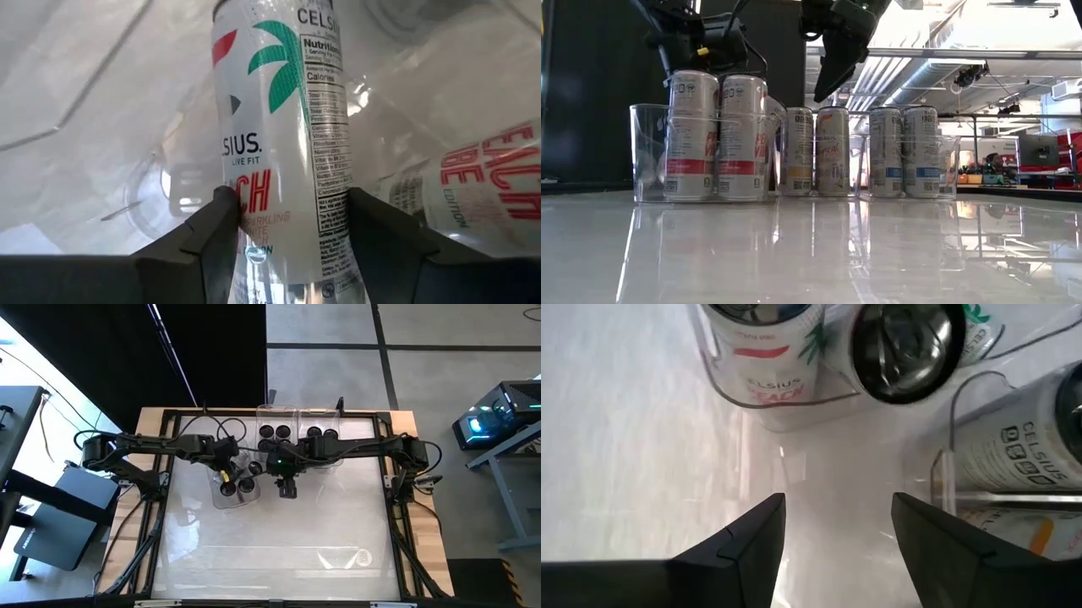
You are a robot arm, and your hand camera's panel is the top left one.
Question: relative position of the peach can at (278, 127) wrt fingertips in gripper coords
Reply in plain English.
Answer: 0.8 cm left, 3.1 cm up and 0.3 cm back in the gripper frame.

